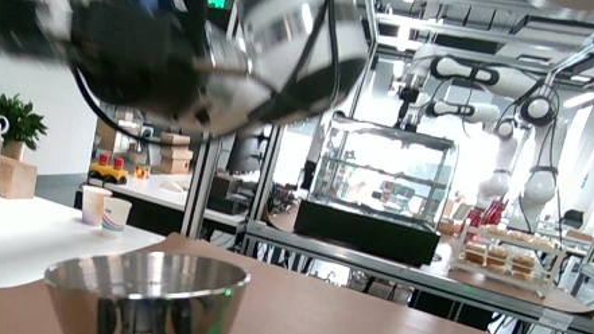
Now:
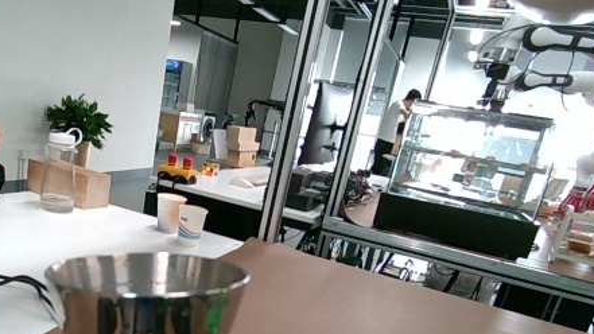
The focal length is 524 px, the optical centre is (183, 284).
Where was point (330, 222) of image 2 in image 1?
[254, 226]
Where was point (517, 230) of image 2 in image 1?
[422, 240]
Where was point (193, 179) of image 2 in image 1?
[123, 180]
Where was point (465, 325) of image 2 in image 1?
[366, 316]
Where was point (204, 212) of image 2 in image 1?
[127, 205]
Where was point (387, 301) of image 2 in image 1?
[297, 293]
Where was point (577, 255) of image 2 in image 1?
[472, 264]
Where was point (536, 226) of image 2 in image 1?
[437, 237]
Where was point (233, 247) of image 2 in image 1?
[155, 240]
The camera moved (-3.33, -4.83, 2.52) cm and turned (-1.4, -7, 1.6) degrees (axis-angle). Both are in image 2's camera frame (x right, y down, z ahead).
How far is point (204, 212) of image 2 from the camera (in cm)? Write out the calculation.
Match in image 1: (127, 205)
Lens distortion: small
Without the rotation = (127, 205) rotated by (1.4, 7, -1.6) degrees = (189, 193)
Disparity in y = 193 - 212 = -19 px
Pixels from centre = 193 - 284 = -91 px
Depth = (focal length · move down - pixels from centre · move ahead) / disparity = (524 · (-4.83) - (-91) · 2.52) / (-19) = (-2530.92 - (-229.32)) / (-19) = -2301.6 / (-19) = 121.1 cm
